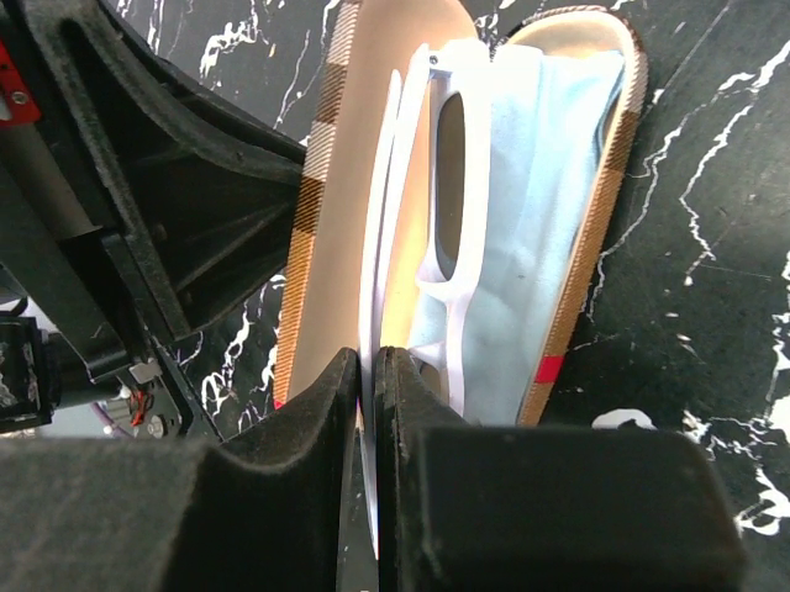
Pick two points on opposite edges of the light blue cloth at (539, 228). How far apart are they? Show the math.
Real size ≈ 10.9 cm
Opposite edges: (520, 409), (559, 57)
Apparent size = √((559 − 520)² + (409 − 57)²) = 354 px
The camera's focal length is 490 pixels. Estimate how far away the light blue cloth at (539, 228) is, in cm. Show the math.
Distance from the camera = focal length × real size / apparent size = 490 × 10.9 / 354 = 15.1 cm
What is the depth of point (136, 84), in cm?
9.2
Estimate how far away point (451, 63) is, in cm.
11.8
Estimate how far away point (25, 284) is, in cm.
10.2
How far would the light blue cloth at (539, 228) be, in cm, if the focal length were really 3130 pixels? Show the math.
Distance from the camera = focal length × real size / apparent size = 3130 × 10.9 / 354 = 96.4 cm
